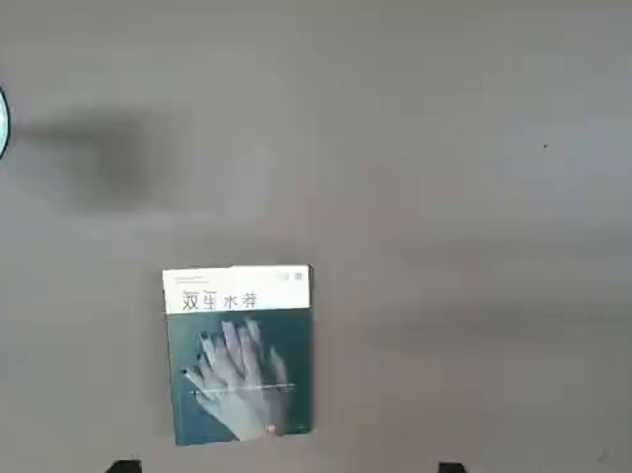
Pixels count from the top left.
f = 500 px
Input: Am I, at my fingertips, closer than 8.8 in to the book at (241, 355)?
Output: No
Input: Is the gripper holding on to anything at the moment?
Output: No, nothing
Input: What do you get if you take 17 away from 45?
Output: 28
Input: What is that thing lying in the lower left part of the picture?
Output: A book
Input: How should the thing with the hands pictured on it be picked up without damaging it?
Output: Grip it by its edges, without bending it
